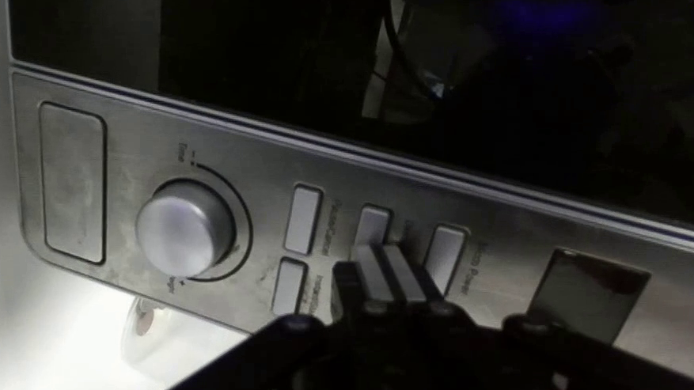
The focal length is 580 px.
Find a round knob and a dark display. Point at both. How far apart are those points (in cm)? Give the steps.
Round knob: at (184, 228), depth ≈ 19.0 cm
Dark display: at (592, 292), depth ≈ 15.9 cm
Gap across the image ≈ 11.8 cm
Depth gap = 19.0 − 15.9 = 3.1 cm
Distance = √(gap across the image² + depth gap²) = √(11.8² + 3.1²) = 12.2 cm
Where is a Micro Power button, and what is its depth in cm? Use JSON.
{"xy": [445, 256], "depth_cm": 17.0}
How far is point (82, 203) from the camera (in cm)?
21.5
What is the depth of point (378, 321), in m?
0.125
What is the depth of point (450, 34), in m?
0.150
